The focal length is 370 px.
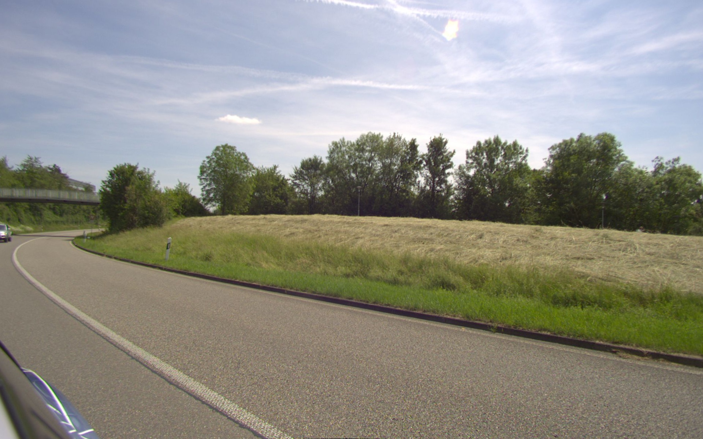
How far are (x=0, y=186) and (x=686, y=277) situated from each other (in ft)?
280

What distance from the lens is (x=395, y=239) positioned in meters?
14.2

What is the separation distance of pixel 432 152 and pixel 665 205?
22.4m

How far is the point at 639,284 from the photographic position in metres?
7.42

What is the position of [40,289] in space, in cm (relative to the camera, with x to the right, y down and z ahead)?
(-737, 167, 879)

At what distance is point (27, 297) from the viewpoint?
7815 millimetres

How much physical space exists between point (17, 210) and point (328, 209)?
6154 centimetres

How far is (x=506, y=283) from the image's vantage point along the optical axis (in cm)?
791

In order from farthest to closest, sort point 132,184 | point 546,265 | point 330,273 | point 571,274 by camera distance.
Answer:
1. point 132,184
2. point 330,273
3. point 546,265
4. point 571,274

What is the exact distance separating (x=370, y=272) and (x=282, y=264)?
4.43 metres

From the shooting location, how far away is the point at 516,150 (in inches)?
1557

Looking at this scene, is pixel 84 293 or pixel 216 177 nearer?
pixel 84 293

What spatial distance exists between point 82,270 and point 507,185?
1455 inches

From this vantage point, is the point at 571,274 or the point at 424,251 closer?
the point at 571,274

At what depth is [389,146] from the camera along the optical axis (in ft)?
146

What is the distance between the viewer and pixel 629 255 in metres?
9.44

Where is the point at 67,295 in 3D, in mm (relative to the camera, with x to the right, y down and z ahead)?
(-6294, 1688, 8271)

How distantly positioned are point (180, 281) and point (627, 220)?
37397 mm

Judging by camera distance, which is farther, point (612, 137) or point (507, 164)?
point (507, 164)

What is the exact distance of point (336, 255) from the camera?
12.4 metres

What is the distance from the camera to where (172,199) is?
1713 inches

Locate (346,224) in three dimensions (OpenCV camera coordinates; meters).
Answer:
(0.00, 0.33, 19.04)

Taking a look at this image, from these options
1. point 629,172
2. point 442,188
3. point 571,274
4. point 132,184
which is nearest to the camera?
point 571,274
